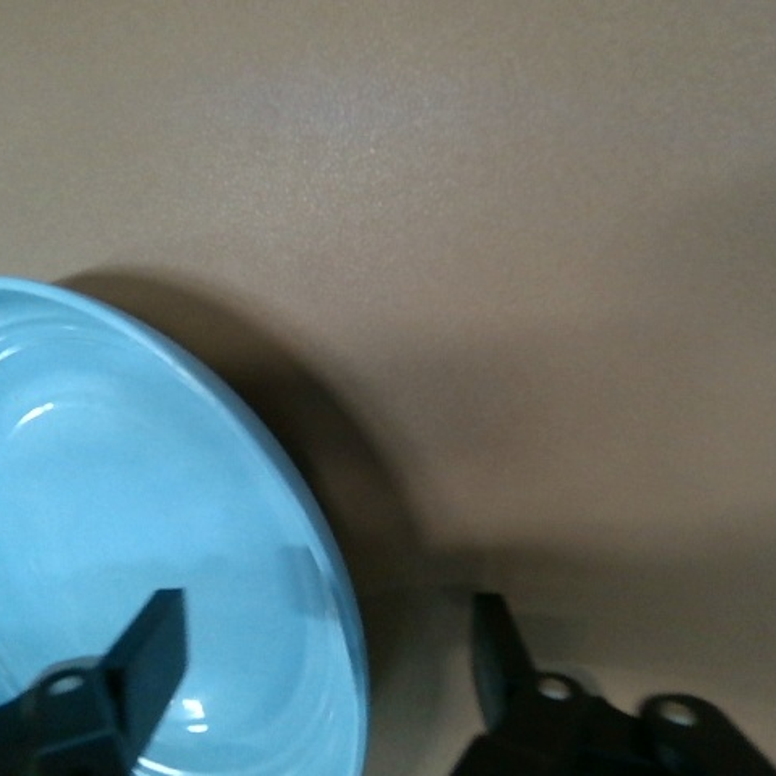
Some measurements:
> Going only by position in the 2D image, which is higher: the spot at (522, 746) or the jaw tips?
the jaw tips
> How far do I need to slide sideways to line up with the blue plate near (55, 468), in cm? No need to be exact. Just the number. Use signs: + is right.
-9
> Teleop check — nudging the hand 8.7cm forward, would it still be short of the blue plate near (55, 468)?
nope
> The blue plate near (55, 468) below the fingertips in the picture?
nope
